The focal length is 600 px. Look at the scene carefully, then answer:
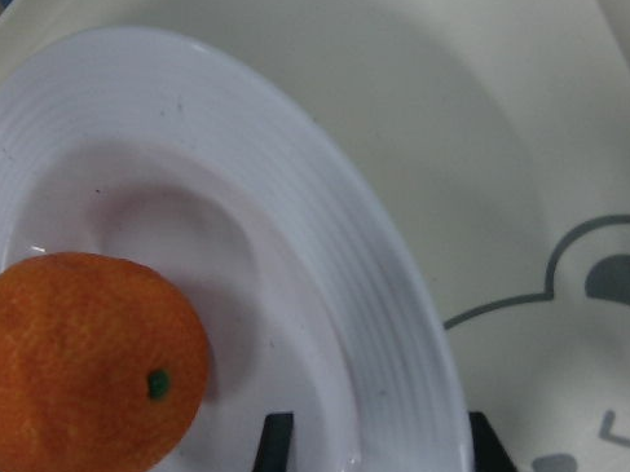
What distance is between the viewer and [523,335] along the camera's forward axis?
6.14 inches

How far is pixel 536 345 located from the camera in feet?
0.507

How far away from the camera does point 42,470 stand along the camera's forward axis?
162 millimetres

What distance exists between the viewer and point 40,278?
17.0 cm

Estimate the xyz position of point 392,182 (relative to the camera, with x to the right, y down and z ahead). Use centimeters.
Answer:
(2.2, -1.5, 16.8)

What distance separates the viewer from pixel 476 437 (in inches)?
5.49

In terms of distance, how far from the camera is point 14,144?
0.199 meters

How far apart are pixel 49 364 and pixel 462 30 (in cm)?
13.7

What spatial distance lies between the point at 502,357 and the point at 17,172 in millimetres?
165

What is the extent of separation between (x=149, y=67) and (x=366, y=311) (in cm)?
8.7

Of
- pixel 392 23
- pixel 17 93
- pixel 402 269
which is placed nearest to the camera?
pixel 402 269

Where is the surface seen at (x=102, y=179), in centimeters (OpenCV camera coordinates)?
(-6.9, -1.8, 19.6)

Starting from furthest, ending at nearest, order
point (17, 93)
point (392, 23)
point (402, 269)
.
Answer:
point (17, 93) > point (392, 23) > point (402, 269)

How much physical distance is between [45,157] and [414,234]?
4.71 inches

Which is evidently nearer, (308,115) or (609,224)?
(609,224)

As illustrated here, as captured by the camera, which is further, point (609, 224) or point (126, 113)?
point (126, 113)

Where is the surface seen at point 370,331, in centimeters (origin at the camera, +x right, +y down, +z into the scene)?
(1.3, 2.2, 13.6)

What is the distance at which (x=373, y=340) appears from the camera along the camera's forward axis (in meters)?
0.136

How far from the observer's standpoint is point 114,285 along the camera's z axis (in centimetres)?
17.5

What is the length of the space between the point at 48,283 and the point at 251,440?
0.088 metres

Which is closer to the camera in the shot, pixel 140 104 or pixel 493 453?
pixel 493 453

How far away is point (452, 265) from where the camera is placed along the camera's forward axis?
163 mm

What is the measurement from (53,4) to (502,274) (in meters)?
0.188
